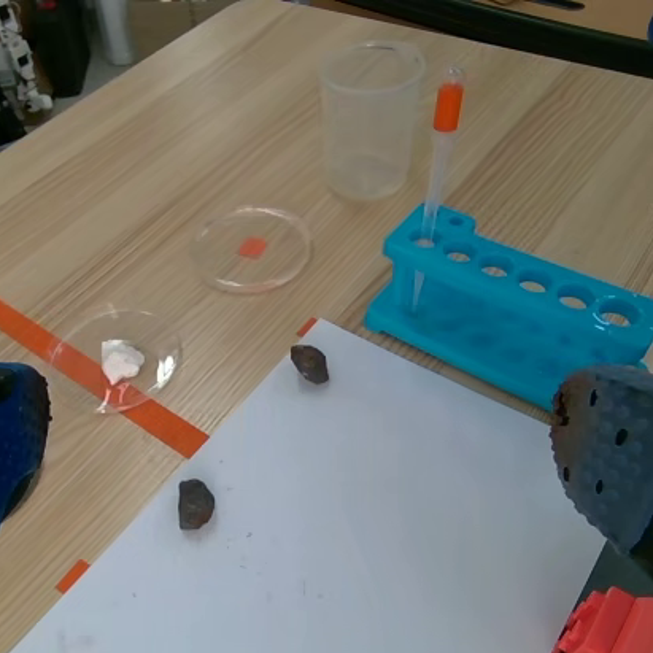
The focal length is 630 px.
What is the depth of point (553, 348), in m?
0.37
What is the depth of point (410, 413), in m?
0.38
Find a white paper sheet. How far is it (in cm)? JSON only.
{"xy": [369, 602], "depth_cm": 31.1}
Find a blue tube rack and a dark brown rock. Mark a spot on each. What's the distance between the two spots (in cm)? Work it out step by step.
Blue tube rack: pixel (496, 334), depth ≈ 38.6 cm
Dark brown rock: pixel (196, 496), depth ≈ 33.6 cm
Gap in the image plane ≈ 20.4 cm
Depth gap = 38.6 - 33.6 = 5.0 cm
Straight-line distance = sqrt(gap in the image plane^2 + depth gap^2) = sqrt(20.4^2 + 5.0^2) = 21.0 cm
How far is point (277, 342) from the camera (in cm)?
42.2
